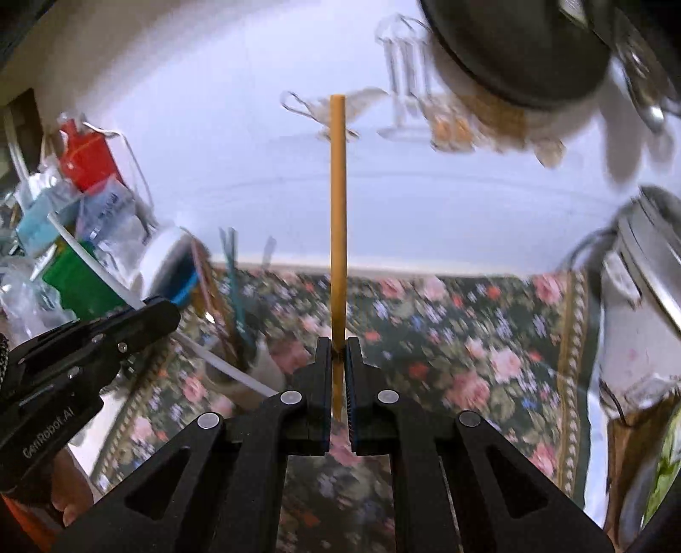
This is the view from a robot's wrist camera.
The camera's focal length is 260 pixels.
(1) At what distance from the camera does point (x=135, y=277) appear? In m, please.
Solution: 0.363 m, roughly.
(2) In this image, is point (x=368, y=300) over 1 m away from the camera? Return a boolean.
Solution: False
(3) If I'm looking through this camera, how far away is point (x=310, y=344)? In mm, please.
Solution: The depth is 397 mm.
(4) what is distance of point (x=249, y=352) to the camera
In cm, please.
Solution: The depth is 31.3 cm.
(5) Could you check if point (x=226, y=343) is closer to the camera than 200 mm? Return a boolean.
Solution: False
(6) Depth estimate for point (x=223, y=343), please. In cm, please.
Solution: Roughly 31.7 cm.
